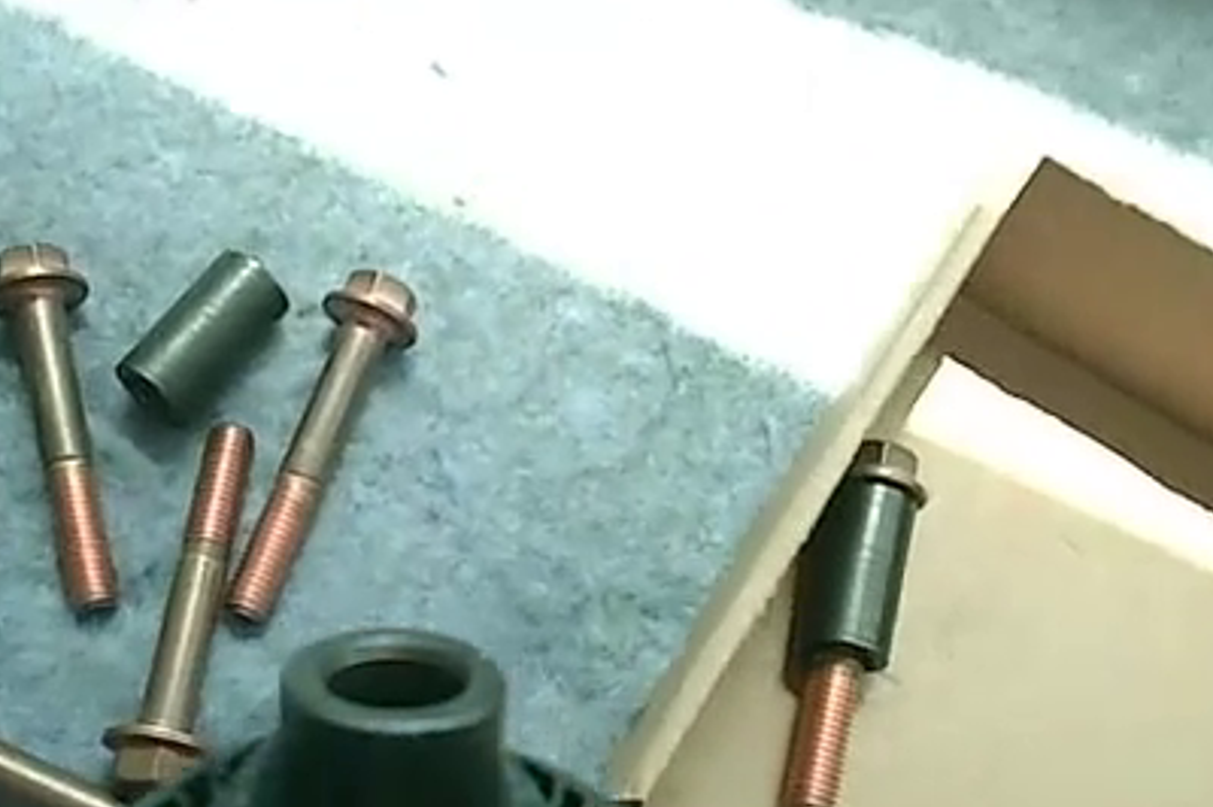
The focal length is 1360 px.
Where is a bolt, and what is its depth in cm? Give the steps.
Location: (374, 310)
Edge pixels: (275, 608), (385, 273)
Apparent span = √((385 − 275)² + (608 − 273)²) = 353 px
Real span ≈ 7.1 cm
Distance from the camera = focal length × real span / apparent span = 1360 × 7.1 / 353 = 27.4 cm
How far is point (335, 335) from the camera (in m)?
0.28
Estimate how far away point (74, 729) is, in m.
0.26
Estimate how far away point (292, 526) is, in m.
0.27
